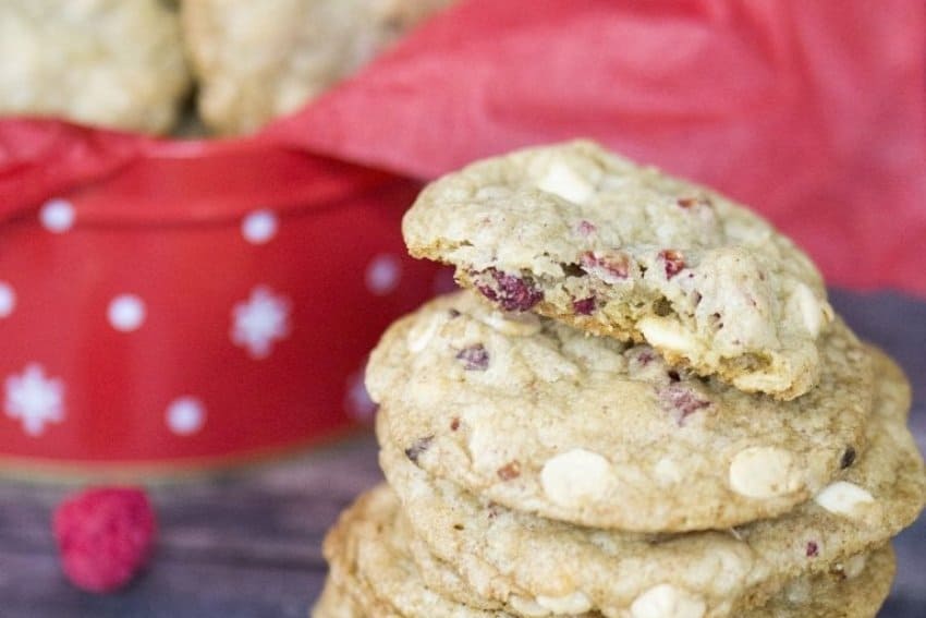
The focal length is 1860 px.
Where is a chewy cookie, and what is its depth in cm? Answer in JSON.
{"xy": [606, 422], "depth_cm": 27.2}
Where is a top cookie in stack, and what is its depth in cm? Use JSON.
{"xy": [632, 263], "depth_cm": 27.1}
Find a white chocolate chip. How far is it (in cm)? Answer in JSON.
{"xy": [764, 472], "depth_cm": 26.6}
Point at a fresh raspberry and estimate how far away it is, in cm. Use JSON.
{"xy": [105, 536], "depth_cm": 35.1}
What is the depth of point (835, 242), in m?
0.391
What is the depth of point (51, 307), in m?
0.363
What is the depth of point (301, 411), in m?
0.394
